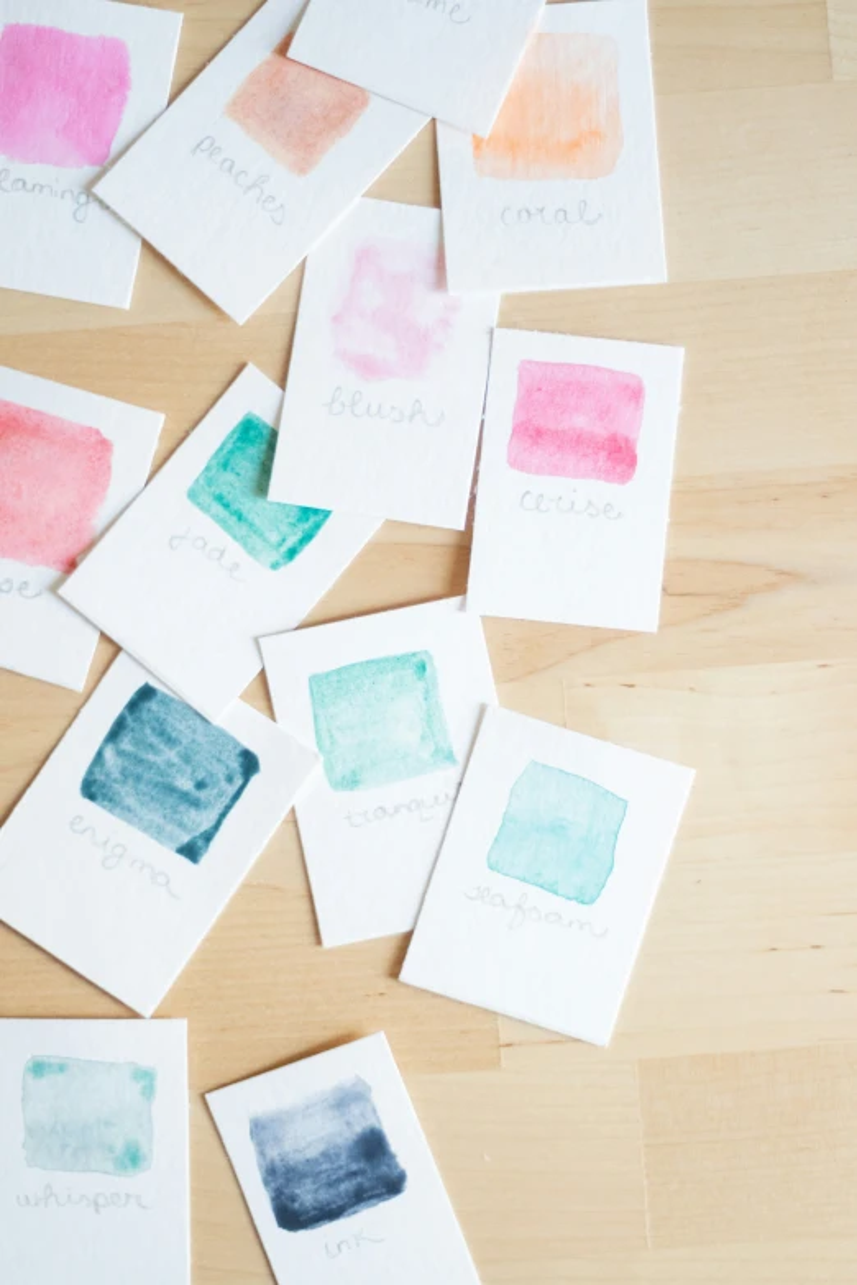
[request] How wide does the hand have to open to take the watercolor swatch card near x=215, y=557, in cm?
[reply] The watercolor swatch card near x=215, y=557: about 6.0 cm.
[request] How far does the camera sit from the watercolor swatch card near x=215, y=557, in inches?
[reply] Estimated at 23.2 in.
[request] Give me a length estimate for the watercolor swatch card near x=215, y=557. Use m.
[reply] 0.087 m, roughly.
